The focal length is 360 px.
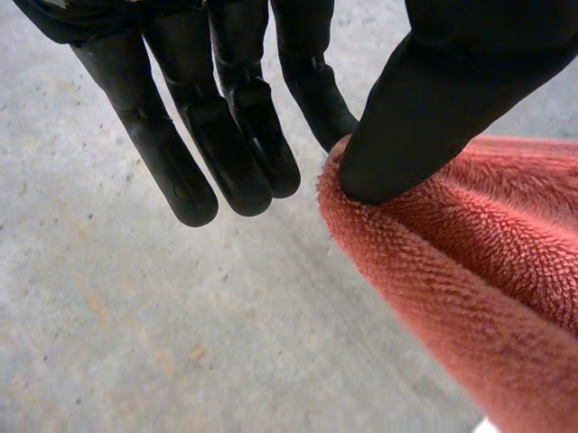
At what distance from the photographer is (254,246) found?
2.279ft

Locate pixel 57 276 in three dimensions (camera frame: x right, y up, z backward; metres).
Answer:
(-0.426, -0.104, -0.643)

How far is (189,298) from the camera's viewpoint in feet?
2.143

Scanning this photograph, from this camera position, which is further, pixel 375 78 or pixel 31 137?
pixel 375 78

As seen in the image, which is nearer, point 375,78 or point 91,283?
point 91,283

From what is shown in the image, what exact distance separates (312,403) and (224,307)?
230 mm

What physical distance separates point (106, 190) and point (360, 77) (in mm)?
626

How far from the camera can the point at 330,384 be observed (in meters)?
0.628

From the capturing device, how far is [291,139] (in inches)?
30.76

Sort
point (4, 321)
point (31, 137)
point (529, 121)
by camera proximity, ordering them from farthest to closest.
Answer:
point (529, 121) > point (31, 137) > point (4, 321)

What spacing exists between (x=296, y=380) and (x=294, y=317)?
107mm

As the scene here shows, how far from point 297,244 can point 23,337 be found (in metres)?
0.508

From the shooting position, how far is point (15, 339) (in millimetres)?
605

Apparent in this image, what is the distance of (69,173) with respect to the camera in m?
0.707

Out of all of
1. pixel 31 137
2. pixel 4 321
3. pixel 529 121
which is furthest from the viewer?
pixel 529 121

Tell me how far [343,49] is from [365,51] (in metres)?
0.055

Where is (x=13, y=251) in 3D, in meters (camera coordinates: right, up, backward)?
(-0.512, -0.059, -0.650)

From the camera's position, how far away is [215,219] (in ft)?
2.314

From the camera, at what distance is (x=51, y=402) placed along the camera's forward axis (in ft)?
1.904

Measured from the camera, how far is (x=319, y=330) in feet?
2.152

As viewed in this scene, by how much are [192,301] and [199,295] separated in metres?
0.016

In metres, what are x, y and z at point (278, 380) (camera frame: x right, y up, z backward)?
(-0.020, -0.284, -0.623)

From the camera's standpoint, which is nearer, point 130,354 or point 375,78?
point 130,354
